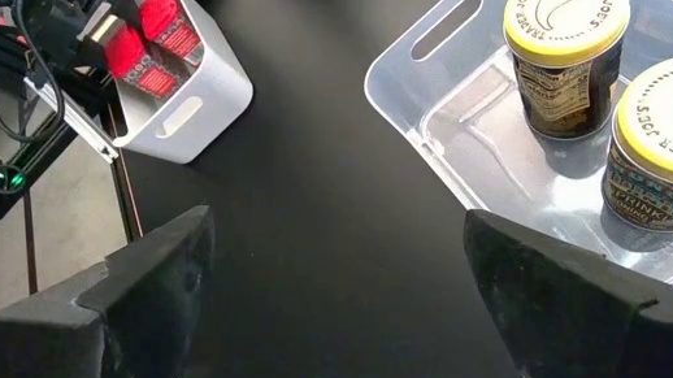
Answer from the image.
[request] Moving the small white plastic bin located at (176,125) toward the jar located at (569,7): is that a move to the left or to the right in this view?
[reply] right
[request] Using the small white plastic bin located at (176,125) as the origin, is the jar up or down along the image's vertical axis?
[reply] up
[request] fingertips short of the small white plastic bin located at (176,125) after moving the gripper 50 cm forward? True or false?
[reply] false
